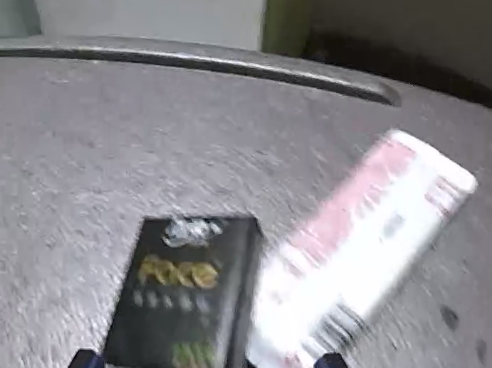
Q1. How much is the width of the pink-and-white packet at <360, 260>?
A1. 4.5 centimeters

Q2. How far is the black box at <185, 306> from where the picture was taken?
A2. 13.9 centimeters

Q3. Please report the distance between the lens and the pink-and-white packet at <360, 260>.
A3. 16.2 centimeters

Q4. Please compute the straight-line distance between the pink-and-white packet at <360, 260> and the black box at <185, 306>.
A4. 7.2 centimeters

